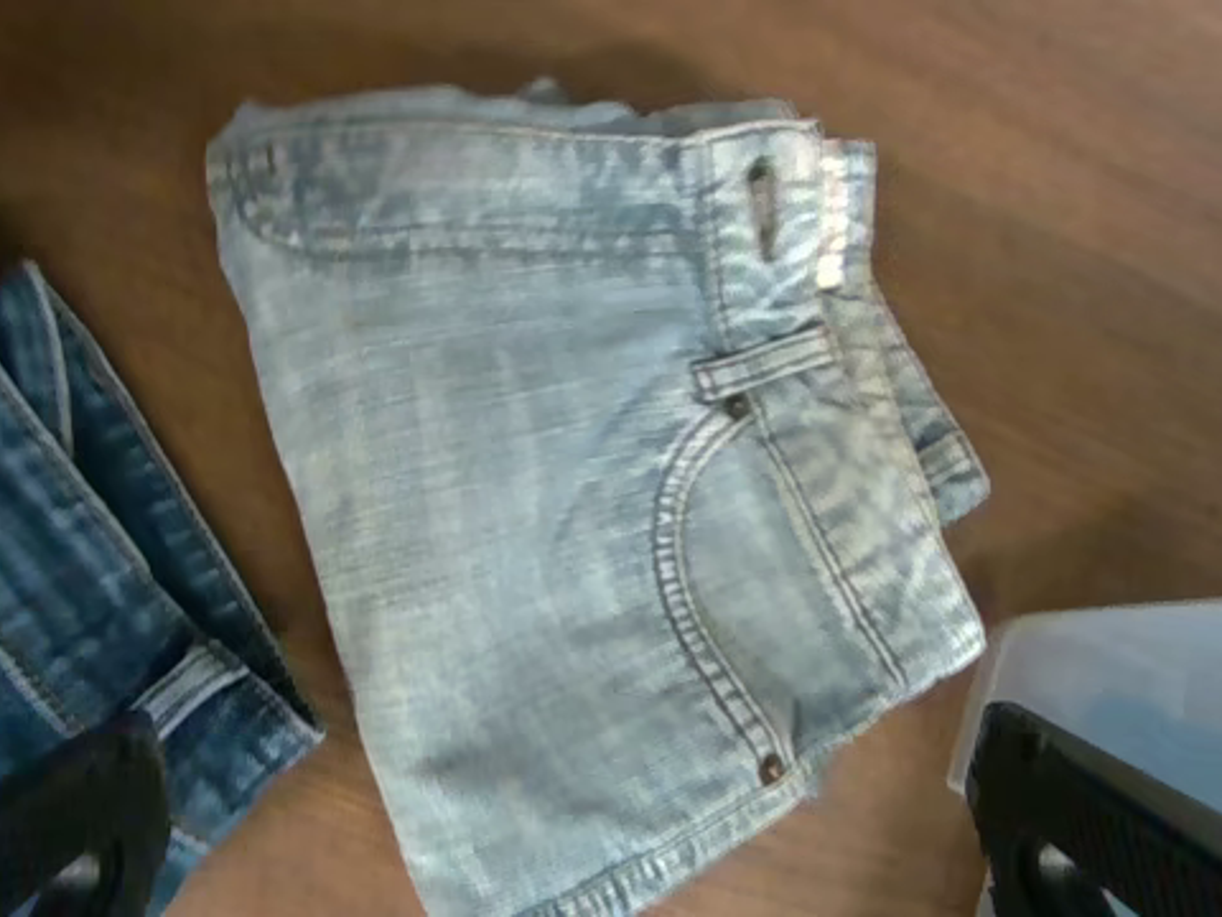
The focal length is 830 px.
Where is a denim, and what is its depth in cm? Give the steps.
Pixel: (632, 467)
Edge pixels: (523, 96), (741, 839)
Size in the image = √((741 - 523)² + (839 - 96)²) = 774 px
Actual size ≈ 21.9 cm
Distance from the camera = focal length × actual size / size in the image = 830 × 21.9 / 774 = 23.5 cm
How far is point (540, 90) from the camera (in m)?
0.28
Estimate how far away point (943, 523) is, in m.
0.28
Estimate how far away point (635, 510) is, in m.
0.25
